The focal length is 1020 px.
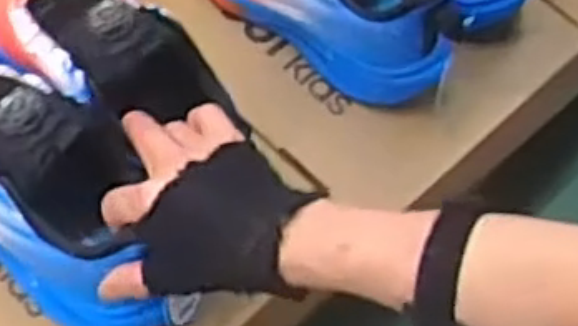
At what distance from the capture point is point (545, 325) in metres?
0.453

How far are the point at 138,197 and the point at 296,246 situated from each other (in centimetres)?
9.4

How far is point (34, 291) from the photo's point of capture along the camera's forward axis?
0.645 meters

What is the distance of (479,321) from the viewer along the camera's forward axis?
47.4cm

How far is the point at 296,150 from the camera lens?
2.365 feet

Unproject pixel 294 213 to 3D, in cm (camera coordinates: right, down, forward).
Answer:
(0.3, 2.6, 52.3)

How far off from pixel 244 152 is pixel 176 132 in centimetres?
4.6

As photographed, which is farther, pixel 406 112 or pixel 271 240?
pixel 406 112

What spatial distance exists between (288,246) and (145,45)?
153mm

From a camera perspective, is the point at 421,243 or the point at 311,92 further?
the point at 311,92

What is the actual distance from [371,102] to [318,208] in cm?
21.4

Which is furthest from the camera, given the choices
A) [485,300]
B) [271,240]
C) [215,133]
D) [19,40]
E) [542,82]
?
[542,82]

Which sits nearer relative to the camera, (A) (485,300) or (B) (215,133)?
(A) (485,300)

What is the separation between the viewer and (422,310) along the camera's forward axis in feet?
1.615

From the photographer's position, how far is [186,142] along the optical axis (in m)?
0.570

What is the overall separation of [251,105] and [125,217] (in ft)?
0.688

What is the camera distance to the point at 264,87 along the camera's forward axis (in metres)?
0.745

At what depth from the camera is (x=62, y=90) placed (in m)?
0.624

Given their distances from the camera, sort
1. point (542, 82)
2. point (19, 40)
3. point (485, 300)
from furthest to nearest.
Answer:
point (542, 82) > point (19, 40) > point (485, 300)

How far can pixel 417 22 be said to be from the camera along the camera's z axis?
0.665 metres

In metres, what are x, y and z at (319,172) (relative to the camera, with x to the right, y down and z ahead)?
(0.021, 0.006, 0.707)

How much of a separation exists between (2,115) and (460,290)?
275mm

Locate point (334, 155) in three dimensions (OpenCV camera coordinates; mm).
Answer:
(32, -5, 712)
